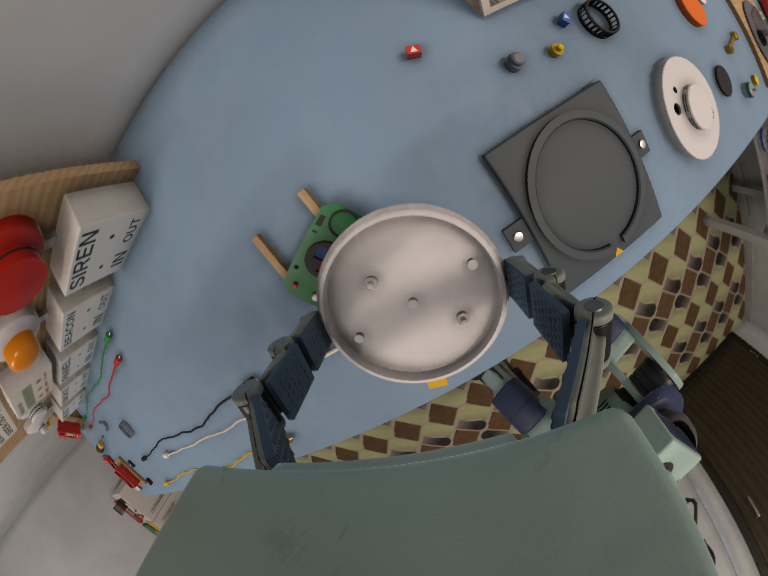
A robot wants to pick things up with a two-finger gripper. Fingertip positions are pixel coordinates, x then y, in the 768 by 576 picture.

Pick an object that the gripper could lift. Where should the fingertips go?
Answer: [[712, 57], [728, 104]]

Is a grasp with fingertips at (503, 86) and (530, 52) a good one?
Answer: Yes

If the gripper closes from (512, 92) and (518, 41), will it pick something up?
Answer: Yes

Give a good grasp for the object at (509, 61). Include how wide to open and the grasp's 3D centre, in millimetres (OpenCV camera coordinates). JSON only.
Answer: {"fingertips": [[495, 50], [529, 79]], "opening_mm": 37, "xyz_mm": [108, -188, 180]}

